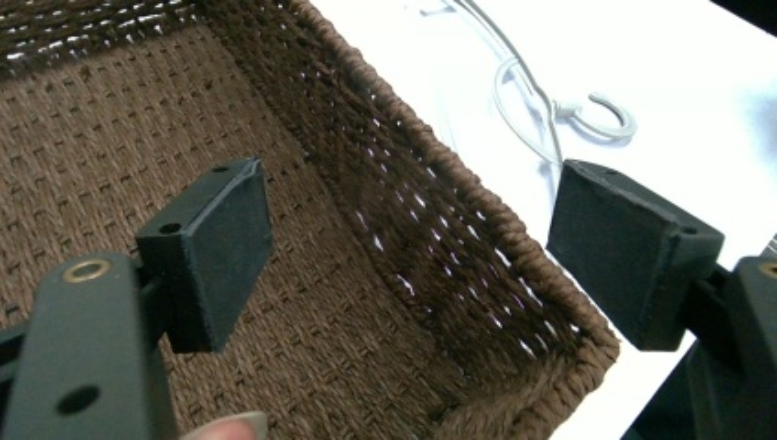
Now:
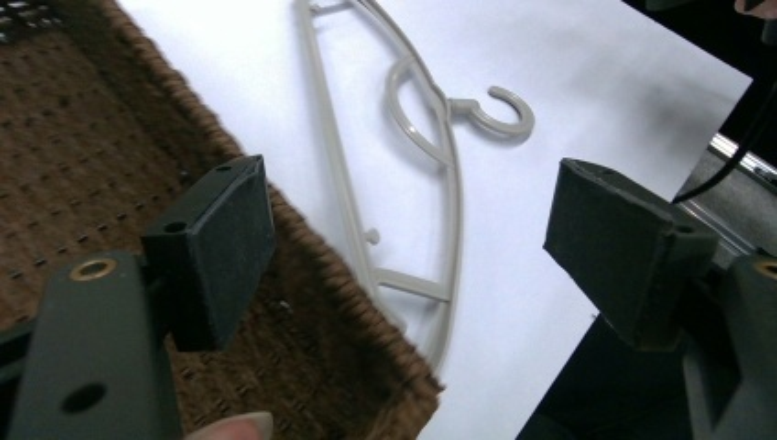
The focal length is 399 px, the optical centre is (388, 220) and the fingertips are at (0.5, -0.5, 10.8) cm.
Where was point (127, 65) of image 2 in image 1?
[292, 48]
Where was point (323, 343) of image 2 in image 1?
[450, 312]
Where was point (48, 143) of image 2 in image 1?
[196, 120]
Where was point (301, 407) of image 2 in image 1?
[418, 374]
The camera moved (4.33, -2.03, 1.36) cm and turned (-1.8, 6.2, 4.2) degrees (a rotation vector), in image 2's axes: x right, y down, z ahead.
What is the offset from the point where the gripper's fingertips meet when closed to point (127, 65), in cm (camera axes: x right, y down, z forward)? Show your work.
Match in image 1: (292, 48)
Lens distortion: small
Without the rotation = (292, 48) rotated by (1.8, -6.2, -4.2) degrees = (230, 36)
Disparity in x = 230 - 127 = 103 px
Pixels from centre = 230 - 388 = -158 px
Depth = (focal length * move right - pixels from centre * move ahead) / disparity = (399 * 4.33 - (-158) * 1.36) / 103 = (1727.67 - (-214.88)) / 103 = 1942.55 / 103 = 18.9 cm
Right of the camera ≈ -12.6 cm
Down from the camera ≈ -7.4 cm
Offset = (right, down, depth) - fingertips = (-12.6, -7.4, 18.9) - (0.5, -0.5, 10.8) = (-13.1, -6.9, 8.1) cm
Between the fingers? no
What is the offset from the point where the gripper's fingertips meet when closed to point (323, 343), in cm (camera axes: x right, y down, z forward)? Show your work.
Match in image 1: (450, 312)
Lens distortion: small
Without the rotation = (450, 312) rotated by (1.8, -6.2, -4.2) degrees = (412, 295)
Disparity in x = 412 - 323 = 89 px
Pixels from centre = 412 - 388 = 24 px
Depth = (focal length * move right - pixels from centre * move ahead) / disparity = (399 * 4.33 - 24 * 1.36) / 89 = (1727.67 - 32.64) / 89 = 1695.03 / 89 = 19.0 cm
Right of the camera = (x - centre x) * depth / focal length = (323 - 388) * 19.0 / 399 = -3.1 cm
Down from the camera = (y - centre y) * depth / focal length = (343 - 220) * 19.0 / 399 = 5.9 cm
Offset = (right, down, depth) - fingertips = (-3.1, 5.9, 19.0) - (0.5, -0.5, 10.8) = (-3.6, 6.4, 8.2) cm
Between the fingers? no
